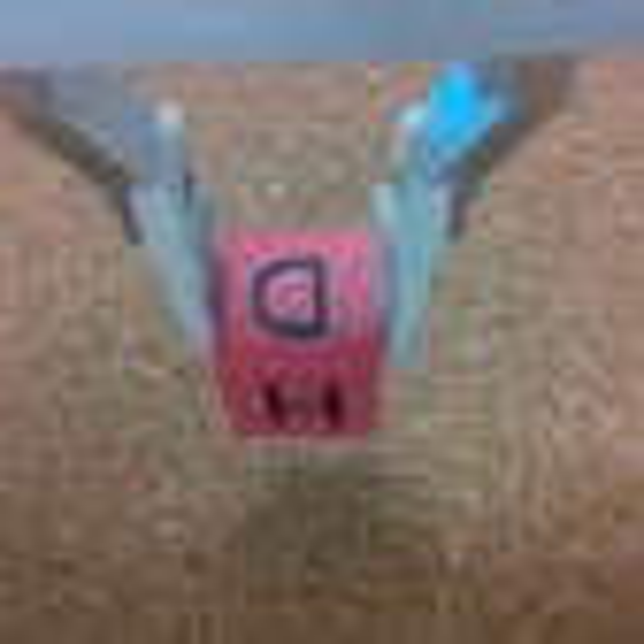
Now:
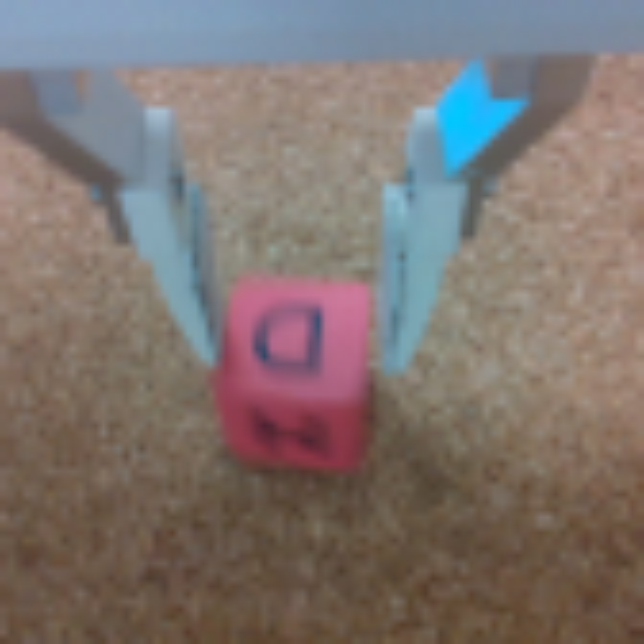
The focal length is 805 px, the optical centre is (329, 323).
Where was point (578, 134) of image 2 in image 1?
out of view
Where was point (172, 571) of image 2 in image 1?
[325, 585]
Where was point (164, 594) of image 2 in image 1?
[319, 606]
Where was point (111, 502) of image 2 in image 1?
[267, 519]
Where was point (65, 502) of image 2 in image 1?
[226, 516]
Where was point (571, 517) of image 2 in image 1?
out of view
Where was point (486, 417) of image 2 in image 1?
[613, 462]
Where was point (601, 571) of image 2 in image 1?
out of view
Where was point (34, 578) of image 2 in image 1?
[203, 584]
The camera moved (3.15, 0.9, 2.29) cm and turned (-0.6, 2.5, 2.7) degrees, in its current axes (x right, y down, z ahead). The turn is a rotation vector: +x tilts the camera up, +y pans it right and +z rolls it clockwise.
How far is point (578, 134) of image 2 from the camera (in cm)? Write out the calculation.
In image 1: out of view, so can't triangulate
Estimated depth ≈ 26.8 cm
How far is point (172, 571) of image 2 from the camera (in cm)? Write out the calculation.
In image 1: (325, 585)
Lens distortion: small
Without the rotation = (325, 585) rotated by (0.6, -2.5, -2.7) degrees = (302, 577)
Shift in x = 302 - 172 = 130 px
Pixels from centre = 302 - 329 = -27 px
Depth = (focal length × move right - pixels from centre × move ahead) / shift = (805 × 3.15 - (-27) × 2.29) / 130 = (2535.75 - (-61.83)) / 130 = 2597.58 / 130 = 20.0 cm
